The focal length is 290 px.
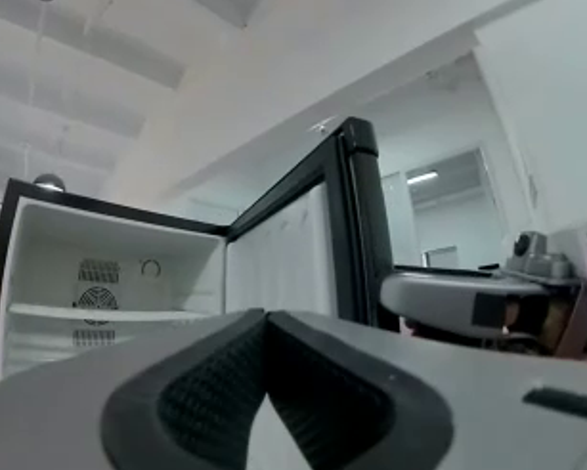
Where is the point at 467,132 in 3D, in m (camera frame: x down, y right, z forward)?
(-1.095, 2.034, 2.955)

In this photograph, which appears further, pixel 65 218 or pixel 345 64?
pixel 345 64

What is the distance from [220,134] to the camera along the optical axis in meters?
2.445

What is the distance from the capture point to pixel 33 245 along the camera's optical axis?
0.454 meters

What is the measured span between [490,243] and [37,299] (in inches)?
263.85

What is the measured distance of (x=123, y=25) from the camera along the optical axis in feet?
7.932

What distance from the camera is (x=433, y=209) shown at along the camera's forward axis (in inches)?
249.25

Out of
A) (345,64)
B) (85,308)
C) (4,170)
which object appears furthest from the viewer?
(4,170)

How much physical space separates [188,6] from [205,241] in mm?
2779

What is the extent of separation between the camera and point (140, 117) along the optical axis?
4.166 m

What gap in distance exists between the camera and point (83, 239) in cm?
49.1

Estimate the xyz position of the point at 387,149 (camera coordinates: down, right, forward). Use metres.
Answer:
(-1.092, 1.259, 3.647)

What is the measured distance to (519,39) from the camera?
952 mm

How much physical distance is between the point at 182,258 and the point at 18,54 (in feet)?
14.056

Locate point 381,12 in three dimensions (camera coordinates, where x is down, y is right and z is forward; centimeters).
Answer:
(-130.6, 56.6, 138.6)

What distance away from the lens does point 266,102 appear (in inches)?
80.27

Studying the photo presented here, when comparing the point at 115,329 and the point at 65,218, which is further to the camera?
the point at 115,329

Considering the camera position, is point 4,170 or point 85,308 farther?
point 4,170

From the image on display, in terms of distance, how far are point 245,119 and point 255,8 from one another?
1.363 m

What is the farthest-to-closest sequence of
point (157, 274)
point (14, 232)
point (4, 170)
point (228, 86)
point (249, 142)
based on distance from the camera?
point (4, 170), point (228, 86), point (249, 142), point (157, 274), point (14, 232)

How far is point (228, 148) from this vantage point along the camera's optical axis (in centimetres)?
231.3

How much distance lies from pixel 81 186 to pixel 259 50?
620.6cm

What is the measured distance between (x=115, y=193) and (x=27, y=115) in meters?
2.087
